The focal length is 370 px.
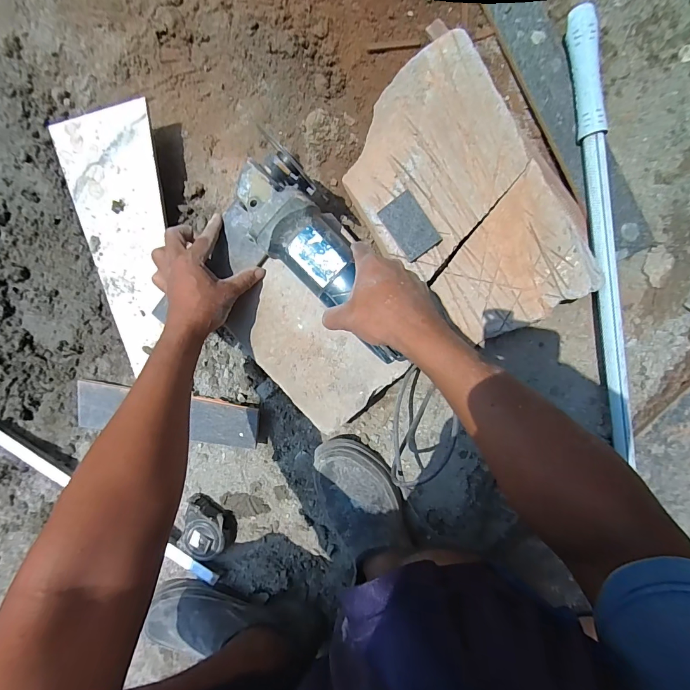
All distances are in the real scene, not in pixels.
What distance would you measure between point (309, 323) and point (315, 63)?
36.5 cm

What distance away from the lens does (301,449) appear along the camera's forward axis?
563 millimetres

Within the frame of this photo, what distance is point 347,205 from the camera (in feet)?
1.699

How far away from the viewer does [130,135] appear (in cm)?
48.8

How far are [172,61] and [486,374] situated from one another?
1.980ft

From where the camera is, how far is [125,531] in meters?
0.268

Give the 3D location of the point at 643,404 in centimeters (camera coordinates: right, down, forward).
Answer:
(40.4, 8.0, 50.0)

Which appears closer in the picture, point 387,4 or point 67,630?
point 67,630

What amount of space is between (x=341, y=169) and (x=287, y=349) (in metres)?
0.265

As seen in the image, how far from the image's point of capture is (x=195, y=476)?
1.896 feet

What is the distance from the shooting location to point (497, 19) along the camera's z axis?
47.8 centimetres

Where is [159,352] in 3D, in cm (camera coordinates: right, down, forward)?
(-18.3, 0.8, 36.3)

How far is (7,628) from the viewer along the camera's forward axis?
216 mm

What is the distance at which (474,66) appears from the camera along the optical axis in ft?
1.380

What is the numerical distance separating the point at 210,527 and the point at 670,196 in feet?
2.527

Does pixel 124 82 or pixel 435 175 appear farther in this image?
pixel 124 82

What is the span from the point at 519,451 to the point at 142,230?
53.2 centimetres

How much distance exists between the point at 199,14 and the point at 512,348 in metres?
0.647

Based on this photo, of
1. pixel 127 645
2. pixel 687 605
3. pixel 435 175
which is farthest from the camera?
pixel 435 175

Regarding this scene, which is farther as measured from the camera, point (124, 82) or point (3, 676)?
point (124, 82)

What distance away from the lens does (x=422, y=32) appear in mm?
496

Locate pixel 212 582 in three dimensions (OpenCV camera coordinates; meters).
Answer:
(-0.198, 0.353, 0.549)

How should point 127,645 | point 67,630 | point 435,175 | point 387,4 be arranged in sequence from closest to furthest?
point 67,630
point 127,645
point 435,175
point 387,4
